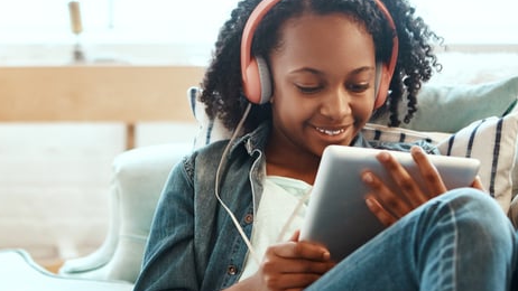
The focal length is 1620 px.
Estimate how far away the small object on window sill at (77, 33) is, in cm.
333.0
